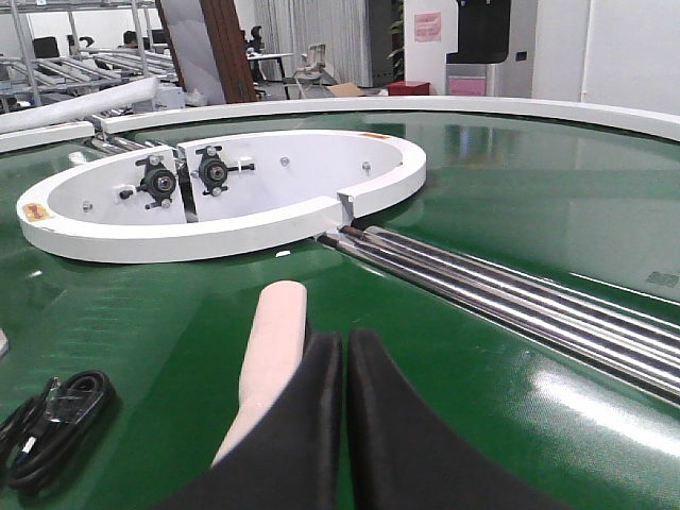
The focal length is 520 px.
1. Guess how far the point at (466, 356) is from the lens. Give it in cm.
Around 41.2 cm.
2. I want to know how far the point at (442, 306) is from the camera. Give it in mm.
It's about 485 mm away.
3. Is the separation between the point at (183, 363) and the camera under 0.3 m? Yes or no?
no
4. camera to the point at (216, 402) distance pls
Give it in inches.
Roughly 15.0 in from the viewpoint.
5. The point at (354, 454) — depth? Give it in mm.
It's 106 mm away.
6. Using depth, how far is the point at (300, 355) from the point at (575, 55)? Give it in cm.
Approximately 343.2 cm.
